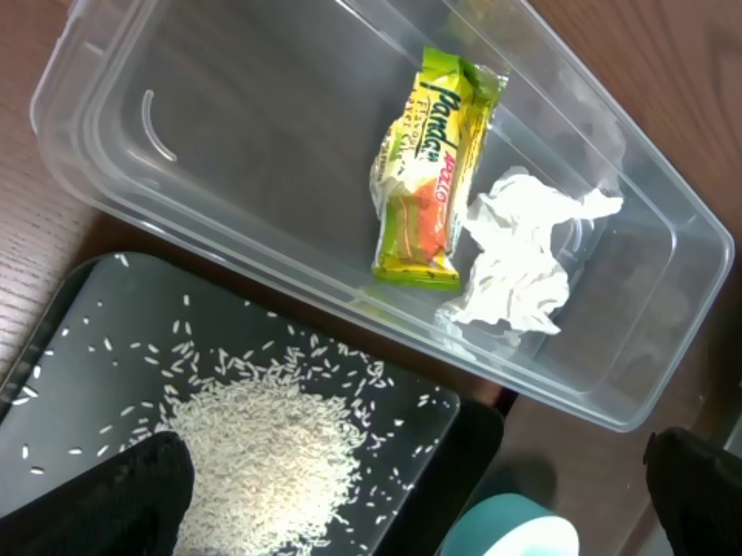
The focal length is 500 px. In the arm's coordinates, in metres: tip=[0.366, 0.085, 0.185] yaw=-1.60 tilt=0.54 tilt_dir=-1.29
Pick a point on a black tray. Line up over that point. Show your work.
Black tray: pixel (118, 301)
Going straight down, the gripper lands at: (230, 249)
Error right in the image ≈ -0.051 m
Error up in the image ≈ -0.022 m
Image right, in the arm's axes = (cos(yaw), sin(yaw)) = (cos(-1.60), sin(-1.60)) = (-0.029, -1.000)
Image up, in the arm's axes = (-sin(yaw), cos(yaw)) = (1.000, -0.029)
Move = error right × image right + error up × image up = -0.051 × (-0.029, -1.000) + (-0.022) × (1.000, -0.029) = (-0.021, 0.052) m
Target = tip + move = (0.366, 0.085) + (-0.021, 0.052) = (0.345, 0.137) m
Distance to move = √((-0.021)² + 0.052²) = 0.056 m
Lined up before moving (within 0.02 m)? 0.056 ≥ 0.02, so no
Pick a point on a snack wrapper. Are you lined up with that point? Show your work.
Snack wrapper: pixel (427, 161)
Going straight down, the gripper lands at: (230, 249)
Error right in the image ≈ 0.092 m
Error up in the image ≈ 0.043 m
Image right, in the arm's axes = (cos(yaw), sin(yaw)) = (cos(-1.60), sin(-1.60)) = (-0.029, -1.000)
Image up, in the arm's axes = (-sin(yaw), cos(yaw)) = (1.000, -0.029)
Move = error right × image right + error up × image up = 0.092 × (-0.029, -1.000) + 0.043 × (1.000, -0.029) = (0.040, -0.093) m
Target = tip + move = (0.366, 0.085) + (0.040, -0.093) = (0.406, -0.008) m
Distance to move = √(0.040² + (-0.093)²) = 0.101 m
Lined up (within 0.02 m)? 0.101 ≥ 0.02, so no
